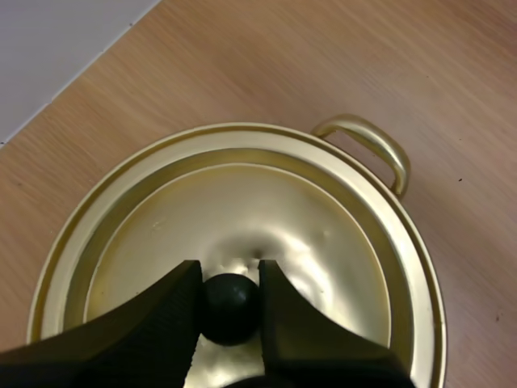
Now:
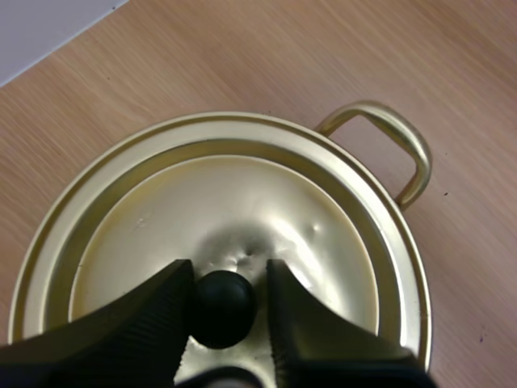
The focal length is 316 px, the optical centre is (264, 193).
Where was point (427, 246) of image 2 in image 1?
[442, 231]
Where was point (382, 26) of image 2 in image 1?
[390, 14]
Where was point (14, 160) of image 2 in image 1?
[60, 175]
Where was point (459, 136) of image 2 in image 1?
[473, 120]
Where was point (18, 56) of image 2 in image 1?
[53, 81]
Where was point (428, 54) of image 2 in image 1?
[439, 38]
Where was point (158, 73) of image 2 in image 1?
[176, 84]
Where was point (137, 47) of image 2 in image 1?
[155, 60]
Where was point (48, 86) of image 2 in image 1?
[81, 105]
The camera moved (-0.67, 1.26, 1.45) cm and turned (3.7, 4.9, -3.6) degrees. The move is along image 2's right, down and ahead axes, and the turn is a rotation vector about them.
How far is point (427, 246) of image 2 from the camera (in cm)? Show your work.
Match in image 1: (442, 231)
Lens distortion: small
Without the rotation = (442, 231) rotated by (-3.7, -4.9, 3.6) degrees = (406, 260)
Parallax in x = 406 − 427 = -21 px
Pixels from centre = 406 − 264 = 142 px
Depth = (focal length × move right − pixels from centre × move ahead) / parallax = (316 × (-0.67) − 142 × 1.45) / (-21) = (-211.72 − 205.9) / (-21) = -417.62 / (-21) = 19.9 cm
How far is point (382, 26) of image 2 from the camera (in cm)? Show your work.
Match in image 1: (390, 14)
Lens distortion: small
Without the rotation = (390, 14) rotated by (-3.7, -4.9, 3.6) degrees = (366, 52)
Parallax in y = 52 − 26 = 26 px
Pixels from centre = 52 − 193 = -141 px
Depth = (focal length × move down − pixels from centre × move ahead) / parallax = (316 × 1.26 − (-141) × 1.45) / 26 = (398.16 − (-204.45)) / 26 = 602.61 / 26 = 23.2 cm
